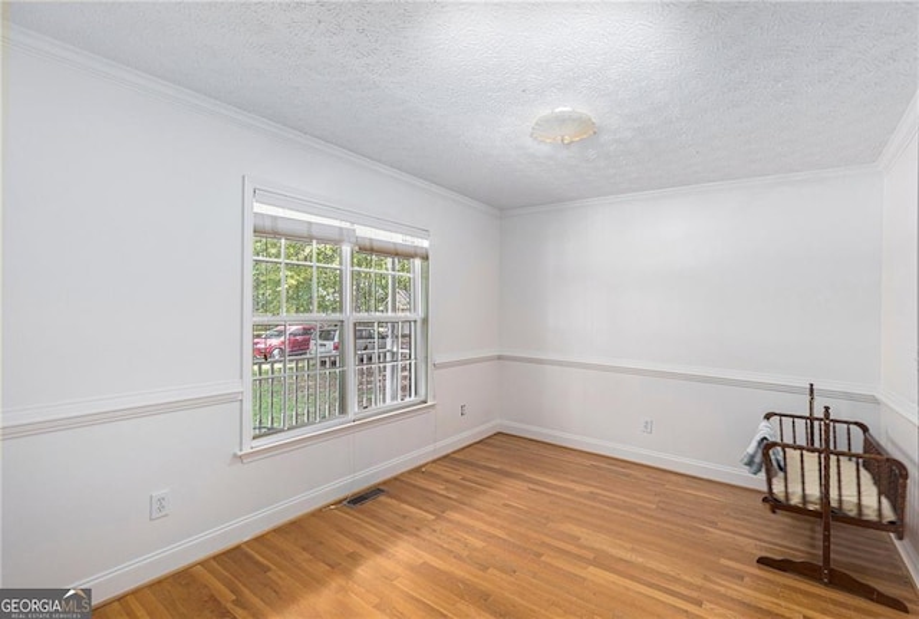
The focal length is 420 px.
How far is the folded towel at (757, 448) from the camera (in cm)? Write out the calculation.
Endpoints: (761, 421), (761, 472)
Real span ≈ 30.0 cm
Span in the image = 472 − 421 = 51 px
Distance = focal length × real span ÷ span in the image = 420 × 30.0 ÷ 51 = 247.1 cm
